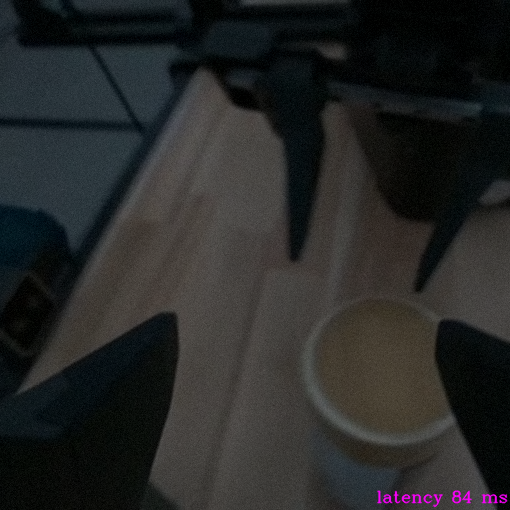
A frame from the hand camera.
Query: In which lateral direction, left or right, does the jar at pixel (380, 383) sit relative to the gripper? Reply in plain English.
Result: It's right for the jar at pixel (380, 383).
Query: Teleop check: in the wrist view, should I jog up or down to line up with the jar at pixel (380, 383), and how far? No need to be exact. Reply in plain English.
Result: You need 4 cm down.
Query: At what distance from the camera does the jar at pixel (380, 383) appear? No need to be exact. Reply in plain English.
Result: 16 cm or so.
